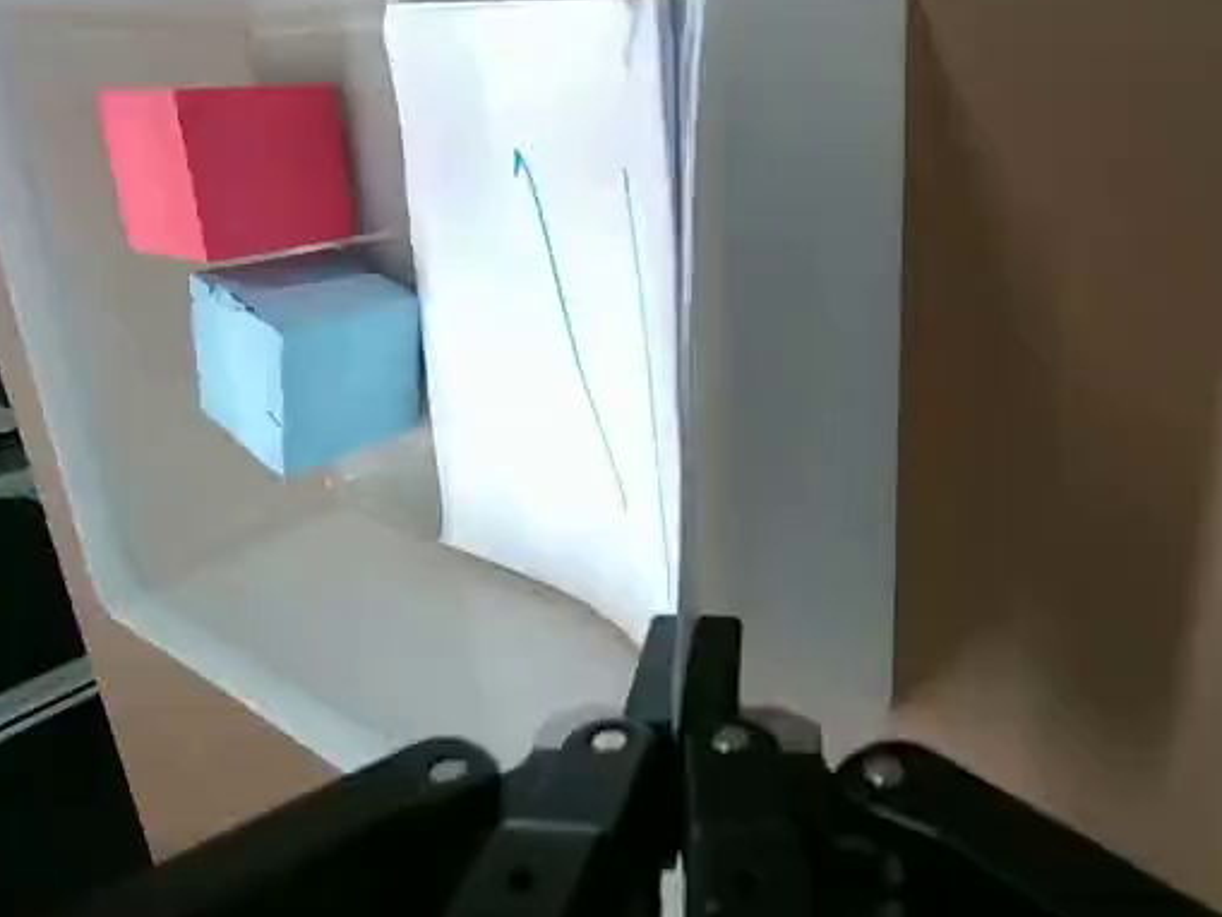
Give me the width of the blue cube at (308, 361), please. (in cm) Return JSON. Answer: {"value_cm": 8.5}
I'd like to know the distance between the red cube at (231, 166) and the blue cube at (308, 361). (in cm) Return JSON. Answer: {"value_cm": 7.5}
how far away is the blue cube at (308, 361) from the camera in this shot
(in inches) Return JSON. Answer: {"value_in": 13.0}
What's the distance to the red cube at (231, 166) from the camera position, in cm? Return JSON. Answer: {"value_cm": 33.1}
